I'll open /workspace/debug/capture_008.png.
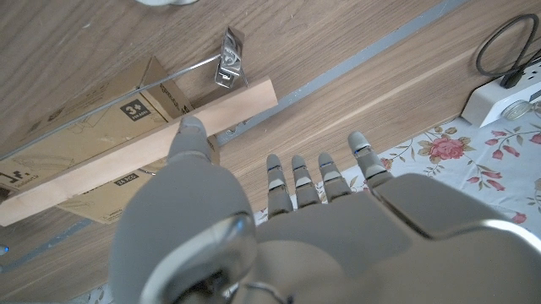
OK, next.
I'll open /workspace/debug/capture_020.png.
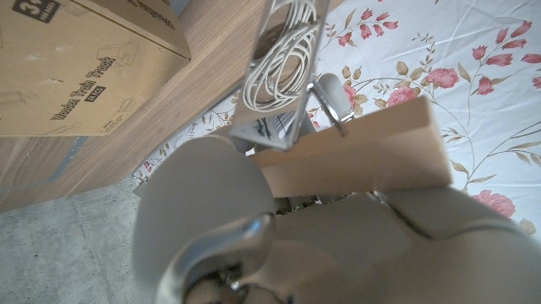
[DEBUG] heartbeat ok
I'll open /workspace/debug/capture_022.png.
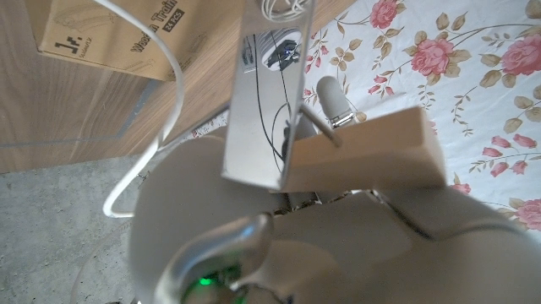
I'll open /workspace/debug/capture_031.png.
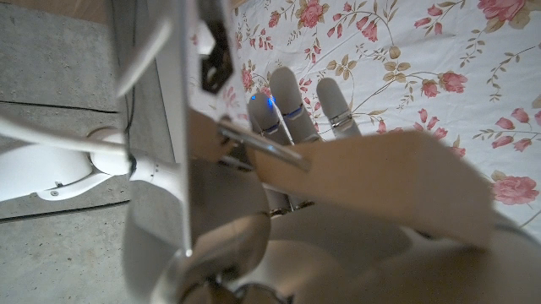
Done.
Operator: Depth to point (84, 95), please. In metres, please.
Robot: 0.638 metres.
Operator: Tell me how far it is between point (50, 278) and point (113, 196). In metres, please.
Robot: Looks like 0.269 metres.
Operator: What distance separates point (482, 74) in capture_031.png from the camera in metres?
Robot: Looks like 0.312 metres.
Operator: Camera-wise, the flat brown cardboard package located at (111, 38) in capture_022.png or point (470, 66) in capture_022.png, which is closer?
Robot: The nearer one is the flat brown cardboard package located at (111, 38) in capture_022.png.
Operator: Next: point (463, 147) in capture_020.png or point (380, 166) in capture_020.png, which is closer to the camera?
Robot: Point (380, 166) in capture_020.png, it seems.
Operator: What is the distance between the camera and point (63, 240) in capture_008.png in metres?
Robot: About 0.416 metres.
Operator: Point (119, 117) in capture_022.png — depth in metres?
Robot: Close to 0.481 metres.
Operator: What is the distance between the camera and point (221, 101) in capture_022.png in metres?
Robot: 0.613 metres, roughly.
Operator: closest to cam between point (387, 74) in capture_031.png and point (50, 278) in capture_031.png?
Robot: That's point (387, 74) in capture_031.png.
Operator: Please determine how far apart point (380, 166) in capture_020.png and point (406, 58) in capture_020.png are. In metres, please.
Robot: About 0.402 metres, straight-line.
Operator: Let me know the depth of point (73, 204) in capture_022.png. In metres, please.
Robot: 0.632 metres.
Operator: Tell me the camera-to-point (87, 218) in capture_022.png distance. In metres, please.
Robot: It's about 0.648 metres away.
